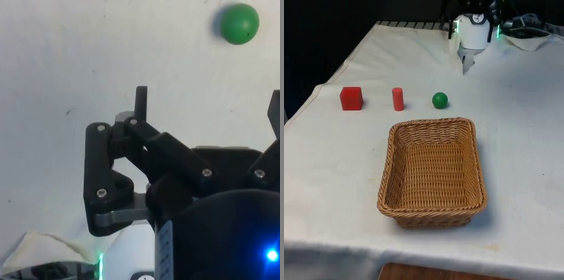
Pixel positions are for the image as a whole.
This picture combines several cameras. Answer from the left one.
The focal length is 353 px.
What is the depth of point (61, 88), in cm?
45.7
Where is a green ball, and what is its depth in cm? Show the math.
Pixel: (239, 24)
Endpoints: (220, 24), (259, 24)
Size in the image = 259 − 220 = 39 px
True size ≈ 4.1 cm
Depth = focal length × true size / size in the image = 353 × 4.1 / 39 = 37.1 cm
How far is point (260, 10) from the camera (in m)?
0.41
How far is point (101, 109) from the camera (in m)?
0.48
